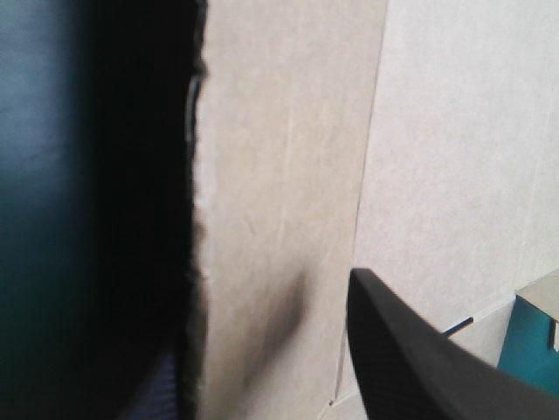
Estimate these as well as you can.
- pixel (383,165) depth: 0.161 m
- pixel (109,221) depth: 0.099 m
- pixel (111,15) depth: 0.089 m
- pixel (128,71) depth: 0.093 m
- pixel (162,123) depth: 0.101 m
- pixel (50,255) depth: 0.092 m
